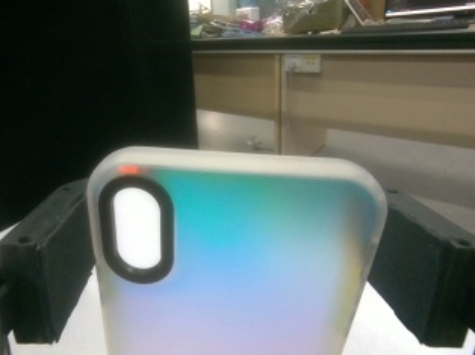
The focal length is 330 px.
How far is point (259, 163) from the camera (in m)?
0.065
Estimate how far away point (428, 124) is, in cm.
133.6
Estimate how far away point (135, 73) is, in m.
1.493
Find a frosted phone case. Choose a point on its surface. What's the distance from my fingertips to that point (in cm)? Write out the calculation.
Where the fingertips would meet: pixel (219, 193), depth ~ 11.2 cm
Frosted phone case: pixel (251, 265), depth ~ 7.2 cm
Ahead = object depth - fingertip depth = 7.2 - 11.2 = -4.0 cm
Right of the fingertips ~ 0.4 cm
Down from the fingertips ~ 1.4 cm
Total distance = sqrt(ahead**2 + right**2 + down**2) = sqrt((-4.0)**2 + 0.4**2 + 1.4**2) = 4.3 cm
